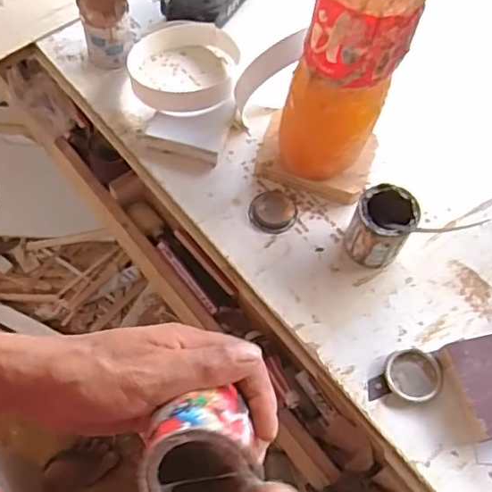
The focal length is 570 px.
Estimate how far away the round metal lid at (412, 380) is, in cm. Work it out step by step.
Opposite edges: (382, 376), (442, 376)
Actual span ≈ 5.1 cm
Span in the image = 442 - 382 = 60 px
Distance = focal length · actual span / span in the image = 570 · 5.1 / 60 = 48.5 cm
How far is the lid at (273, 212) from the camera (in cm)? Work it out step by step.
Opposite edges: (248, 212), (298, 212)
Actual span ≈ 4.9 cm
Span in the image = 298 - 248 = 50 px
Distance = focal length · actual span / span in the image = 570 · 4.9 / 50 = 55.9 cm
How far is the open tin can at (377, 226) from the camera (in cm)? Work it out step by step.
Opposite edges: (399, 186), (365, 268)
Actual span ≈ 8.1 cm
Span in the image = √((399 - 365)² + (268 - 186)²) = 89 px
Distance = focal length · actual span / span in the image = 570 · 8.1 / 89 = 51.9 cm
